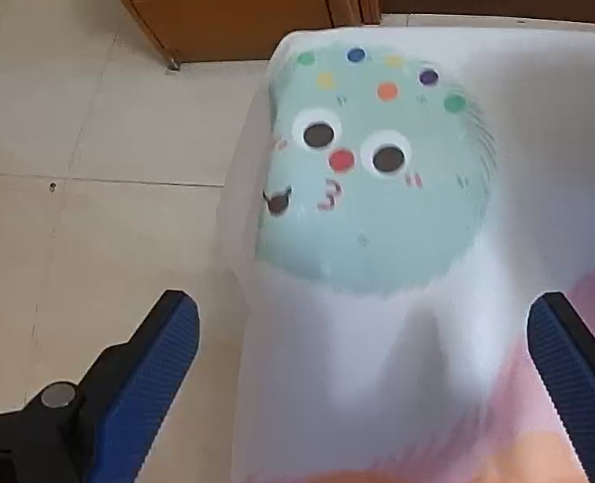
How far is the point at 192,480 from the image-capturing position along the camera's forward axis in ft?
2.70

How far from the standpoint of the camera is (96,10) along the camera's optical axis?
1.23 m

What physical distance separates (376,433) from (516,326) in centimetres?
6.6

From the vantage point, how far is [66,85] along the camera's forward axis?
1168 mm

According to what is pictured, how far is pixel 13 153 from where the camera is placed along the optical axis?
3.781 feet

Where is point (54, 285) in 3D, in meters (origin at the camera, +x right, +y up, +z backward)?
(-0.553, -0.114, -1.004)

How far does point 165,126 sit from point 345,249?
0.94 m

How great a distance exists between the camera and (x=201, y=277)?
3.025ft

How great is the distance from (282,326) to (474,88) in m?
0.13

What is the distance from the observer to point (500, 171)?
184mm

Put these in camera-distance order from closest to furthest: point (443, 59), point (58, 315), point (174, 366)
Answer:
point (174, 366)
point (443, 59)
point (58, 315)

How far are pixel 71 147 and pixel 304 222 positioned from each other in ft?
3.56

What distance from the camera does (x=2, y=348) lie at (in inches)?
39.35

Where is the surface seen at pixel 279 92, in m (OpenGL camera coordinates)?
(-0.009, 0.070, -0.221)

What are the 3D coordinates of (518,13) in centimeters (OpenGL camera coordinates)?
(47.4, 48.7, -88.5)

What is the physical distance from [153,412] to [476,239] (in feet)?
0.45

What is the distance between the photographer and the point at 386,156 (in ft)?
0.65

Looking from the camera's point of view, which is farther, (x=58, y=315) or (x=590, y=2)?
(x=58, y=315)

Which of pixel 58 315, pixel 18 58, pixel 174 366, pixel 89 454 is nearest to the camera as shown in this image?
pixel 89 454

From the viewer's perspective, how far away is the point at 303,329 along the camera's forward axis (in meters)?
0.19

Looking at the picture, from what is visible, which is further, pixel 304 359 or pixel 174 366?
pixel 304 359
